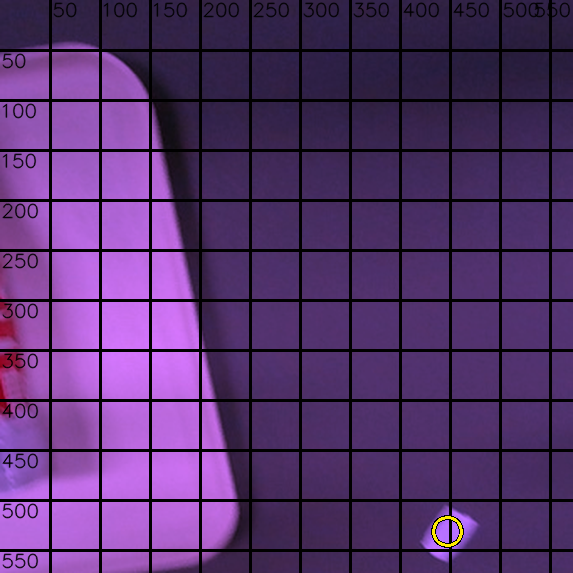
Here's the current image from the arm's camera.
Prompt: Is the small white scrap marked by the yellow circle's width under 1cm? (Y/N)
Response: N

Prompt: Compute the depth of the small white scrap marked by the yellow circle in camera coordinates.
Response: approx. 36.7cm

